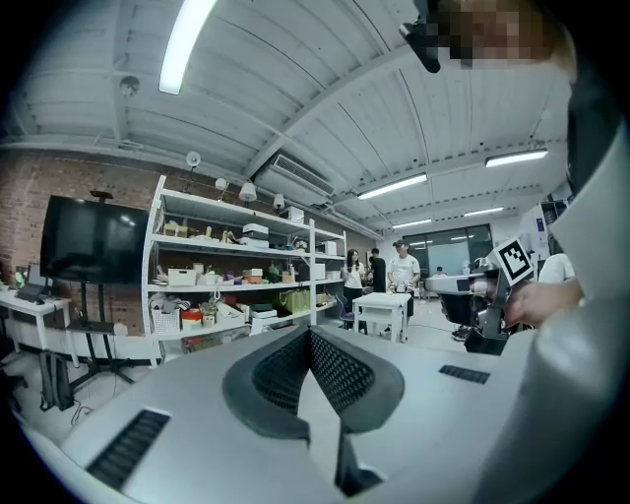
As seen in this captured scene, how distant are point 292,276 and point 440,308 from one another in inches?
159.92

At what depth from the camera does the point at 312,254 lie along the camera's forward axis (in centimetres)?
217.0

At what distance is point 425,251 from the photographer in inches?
189.12

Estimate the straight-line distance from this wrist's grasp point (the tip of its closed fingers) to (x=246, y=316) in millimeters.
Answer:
1562

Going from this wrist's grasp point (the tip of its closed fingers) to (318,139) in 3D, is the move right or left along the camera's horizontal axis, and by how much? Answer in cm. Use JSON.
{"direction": "right", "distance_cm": 7.6}

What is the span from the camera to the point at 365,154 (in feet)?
6.27

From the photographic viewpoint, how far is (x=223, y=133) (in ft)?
4.63

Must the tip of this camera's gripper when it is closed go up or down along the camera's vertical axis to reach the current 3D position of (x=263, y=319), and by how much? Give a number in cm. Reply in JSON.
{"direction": "down", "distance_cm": 71.8}

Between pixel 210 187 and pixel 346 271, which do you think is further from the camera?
pixel 346 271

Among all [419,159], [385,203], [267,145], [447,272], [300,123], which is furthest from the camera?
[447,272]

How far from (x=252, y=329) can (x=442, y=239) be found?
247.34 inches

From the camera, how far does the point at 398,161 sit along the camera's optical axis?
6.564 ft

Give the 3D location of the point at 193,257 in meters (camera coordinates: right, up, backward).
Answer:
(-1.454, -0.078, -1.546)

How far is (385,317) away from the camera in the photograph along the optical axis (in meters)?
1.65

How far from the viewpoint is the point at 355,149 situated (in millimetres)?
1831

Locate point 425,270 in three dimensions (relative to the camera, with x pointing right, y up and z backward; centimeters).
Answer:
(422.1, -71.1, -472.8)

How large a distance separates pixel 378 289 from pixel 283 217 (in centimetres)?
269.3

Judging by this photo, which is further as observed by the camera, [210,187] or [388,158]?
[388,158]

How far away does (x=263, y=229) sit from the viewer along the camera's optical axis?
170.7 centimetres

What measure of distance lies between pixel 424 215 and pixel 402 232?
1.39 m

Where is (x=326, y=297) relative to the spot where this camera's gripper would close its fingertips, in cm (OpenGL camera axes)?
(22.6, -71.5, -226.4)

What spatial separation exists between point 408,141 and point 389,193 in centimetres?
154.2

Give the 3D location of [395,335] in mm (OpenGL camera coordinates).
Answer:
(943, -956, -1429)

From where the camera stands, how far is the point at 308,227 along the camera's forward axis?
2179 mm

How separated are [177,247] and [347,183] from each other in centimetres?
255.4

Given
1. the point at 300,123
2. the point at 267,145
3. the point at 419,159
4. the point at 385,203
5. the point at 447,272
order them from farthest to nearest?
the point at 447,272 → the point at 385,203 → the point at 419,159 → the point at 267,145 → the point at 300,123

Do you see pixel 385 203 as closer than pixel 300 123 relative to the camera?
No
